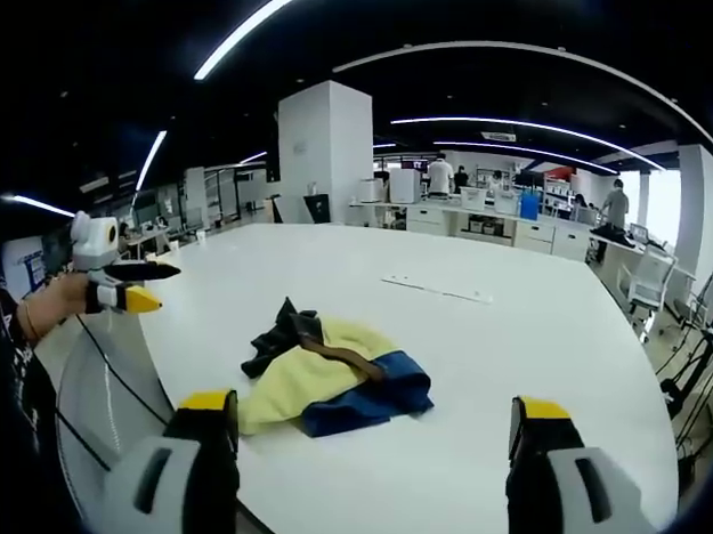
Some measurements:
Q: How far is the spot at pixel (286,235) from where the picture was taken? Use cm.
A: 134.1 cm.
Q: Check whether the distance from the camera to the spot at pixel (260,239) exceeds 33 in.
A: Yes.
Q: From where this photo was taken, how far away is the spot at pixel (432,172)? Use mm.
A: 4048 mm.
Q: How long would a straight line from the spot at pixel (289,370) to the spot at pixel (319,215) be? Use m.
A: 2.751 m.
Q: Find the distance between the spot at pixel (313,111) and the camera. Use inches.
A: 106.4 in.
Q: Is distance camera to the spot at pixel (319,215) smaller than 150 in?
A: Yes.
